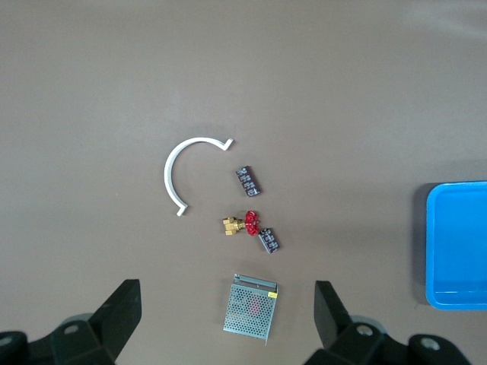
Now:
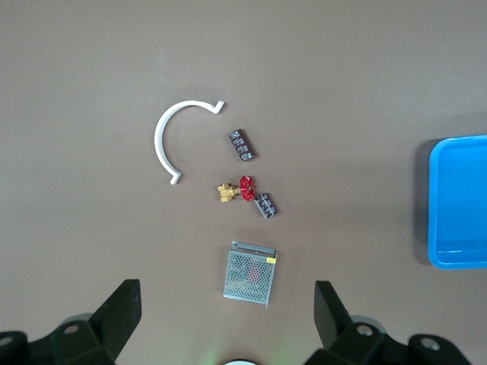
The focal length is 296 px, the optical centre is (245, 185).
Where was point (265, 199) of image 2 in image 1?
[269, 234]
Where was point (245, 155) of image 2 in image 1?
[251, 191]
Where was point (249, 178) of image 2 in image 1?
[254, 213]
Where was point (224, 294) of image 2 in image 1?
[225, 327]
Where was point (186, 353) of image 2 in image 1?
out of view
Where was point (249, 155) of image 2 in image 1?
[255, 191]
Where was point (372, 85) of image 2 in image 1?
[373, 130]
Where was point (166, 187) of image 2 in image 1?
[172, 218]
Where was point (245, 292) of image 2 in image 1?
[245, 326]
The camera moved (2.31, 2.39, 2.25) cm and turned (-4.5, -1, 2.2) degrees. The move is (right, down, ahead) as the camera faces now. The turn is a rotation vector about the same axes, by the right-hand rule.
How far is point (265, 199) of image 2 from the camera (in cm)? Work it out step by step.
Match in image 1: (269, 234)
Lens distortion: small
Without the rotation = (269, 234) rotated by (4.5, 1, -2.2) degrees = (275, 209)
Shift in x = 275 - 265 = 10 px
Pixels from centre = 275 - 245 = 30 px
Depth = (focal length × move right - pixels from centre × move ahead) / shift = (296 × 2.31 - 30 × 2.25) / 10 = (683.76 - 67.5) / 10 = 616.26 / 10 = 61.6 cm
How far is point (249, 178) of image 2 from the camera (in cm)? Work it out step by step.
Match in image 1: (254, 213)
Lens distortion: small
Without the rotation = (254, 213) rotated by (4.5, 1, -2.2) degrees = (260, 189)
Shift in x = 260 - 249 = 11 px
Pixels from centre = 260 - 245 = 15 px
Depth = (focal length × move right - pixels from centre × move ahead) / shift = (296 × 2.31 - 15 × 2.25) / 11 = (683.76 - 33.75) / 11 = 650.01 / 11 = 59.1 cm
